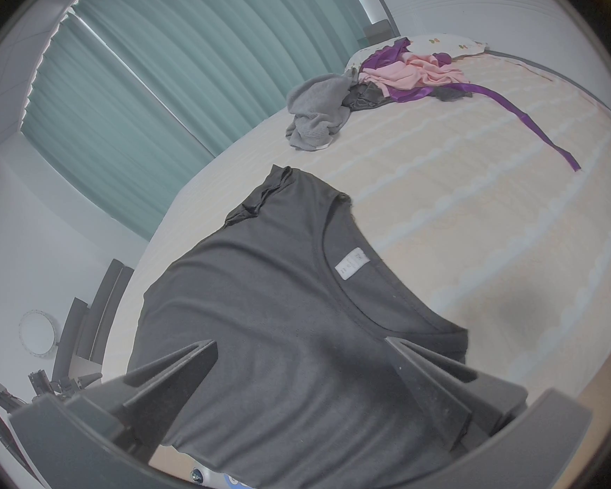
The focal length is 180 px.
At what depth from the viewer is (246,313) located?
203mm

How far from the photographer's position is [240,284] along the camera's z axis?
237 millimetres

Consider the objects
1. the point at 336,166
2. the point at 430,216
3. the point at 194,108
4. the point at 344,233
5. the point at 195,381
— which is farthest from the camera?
the point at 194,108

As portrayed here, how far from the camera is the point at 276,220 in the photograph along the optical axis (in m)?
0.274

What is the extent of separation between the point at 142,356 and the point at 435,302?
518 millimetres

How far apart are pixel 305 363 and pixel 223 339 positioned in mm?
117

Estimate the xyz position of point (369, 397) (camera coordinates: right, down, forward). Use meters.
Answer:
(0.048, 0.110, 0.103)

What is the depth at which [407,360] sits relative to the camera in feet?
0.217

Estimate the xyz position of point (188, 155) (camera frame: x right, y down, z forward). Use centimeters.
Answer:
(-105.6, -82.9, 138.5)

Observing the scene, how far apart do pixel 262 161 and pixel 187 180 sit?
1563 mm

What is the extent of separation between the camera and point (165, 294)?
0.341m

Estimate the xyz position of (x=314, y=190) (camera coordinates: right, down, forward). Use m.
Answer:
(0.014, -0.079, 0.260)

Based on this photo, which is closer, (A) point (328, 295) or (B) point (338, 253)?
(A) point (328, 295)

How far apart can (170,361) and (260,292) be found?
0.157 metres

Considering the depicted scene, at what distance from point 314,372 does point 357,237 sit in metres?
0.137

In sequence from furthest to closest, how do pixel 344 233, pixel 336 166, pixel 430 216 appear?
1. pixel 336 166
2. pixel 344 233
3. pixel 430 216

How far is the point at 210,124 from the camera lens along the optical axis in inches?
48.93

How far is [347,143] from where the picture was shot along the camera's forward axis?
31.9cm

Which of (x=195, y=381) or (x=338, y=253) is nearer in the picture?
(x=195, y=381)

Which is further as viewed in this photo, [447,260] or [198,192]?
[198,192]

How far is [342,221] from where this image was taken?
8.35 inches

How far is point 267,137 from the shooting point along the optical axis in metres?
0.653

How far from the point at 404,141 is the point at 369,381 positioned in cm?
31.2
